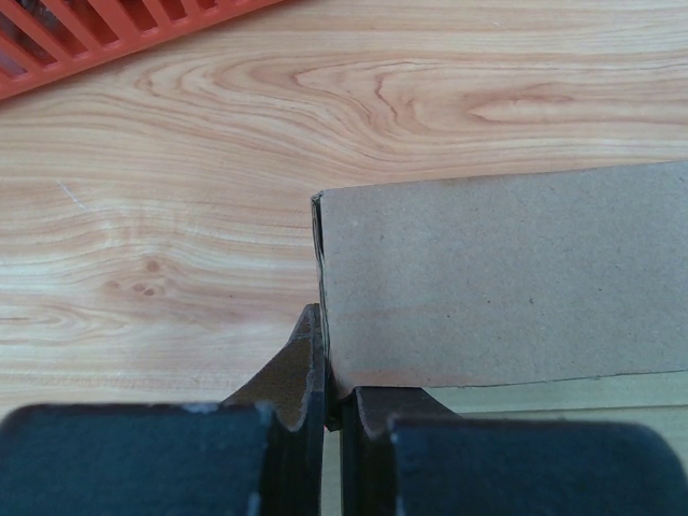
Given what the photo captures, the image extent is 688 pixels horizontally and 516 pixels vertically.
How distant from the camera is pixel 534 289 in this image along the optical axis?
9.7 cm

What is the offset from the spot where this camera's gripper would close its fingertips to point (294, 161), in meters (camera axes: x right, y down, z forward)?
(-0.019, -0.062, 0.061)

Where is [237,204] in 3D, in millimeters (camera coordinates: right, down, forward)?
(-48, -24, 206)

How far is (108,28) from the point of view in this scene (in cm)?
20.2

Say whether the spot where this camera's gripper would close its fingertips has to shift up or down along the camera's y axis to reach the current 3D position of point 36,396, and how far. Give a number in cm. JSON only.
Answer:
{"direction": "down", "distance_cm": 3.8}

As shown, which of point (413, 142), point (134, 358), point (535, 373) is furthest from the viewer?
point (413, 142)

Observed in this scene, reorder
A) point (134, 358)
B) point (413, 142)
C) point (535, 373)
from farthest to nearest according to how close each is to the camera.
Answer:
point (413, 142) → point (134, 358) → point (535, 373)

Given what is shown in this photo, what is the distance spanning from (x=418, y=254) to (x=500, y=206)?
0.070 ft

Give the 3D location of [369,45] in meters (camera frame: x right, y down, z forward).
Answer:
(0.012, -0.102, 0.224)

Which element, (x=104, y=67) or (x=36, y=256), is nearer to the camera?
(x=36, y=256)

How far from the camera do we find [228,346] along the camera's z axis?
190 mm

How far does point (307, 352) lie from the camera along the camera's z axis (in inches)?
4.05

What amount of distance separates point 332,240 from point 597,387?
13.8 centimetres

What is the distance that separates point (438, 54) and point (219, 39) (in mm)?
107

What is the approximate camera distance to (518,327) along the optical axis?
9.5 centimetres

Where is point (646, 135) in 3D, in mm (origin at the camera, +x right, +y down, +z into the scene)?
(134, -54, 207)

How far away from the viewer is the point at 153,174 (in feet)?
0.693

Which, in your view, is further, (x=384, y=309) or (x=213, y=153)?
(x=213, y=153)

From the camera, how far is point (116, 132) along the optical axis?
21.7 centimetres

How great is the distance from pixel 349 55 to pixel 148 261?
13.4 centimetres

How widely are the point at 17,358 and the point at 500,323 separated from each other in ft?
0.648

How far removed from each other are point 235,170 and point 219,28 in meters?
0.078

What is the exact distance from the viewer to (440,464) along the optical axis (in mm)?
31

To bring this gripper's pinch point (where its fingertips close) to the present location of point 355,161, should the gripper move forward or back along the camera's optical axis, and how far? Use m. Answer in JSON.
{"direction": "forward", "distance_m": 0.060}

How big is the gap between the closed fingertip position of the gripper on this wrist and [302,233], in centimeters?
6.2

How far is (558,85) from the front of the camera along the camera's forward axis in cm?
21.5

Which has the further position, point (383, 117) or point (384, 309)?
point (383, 117)
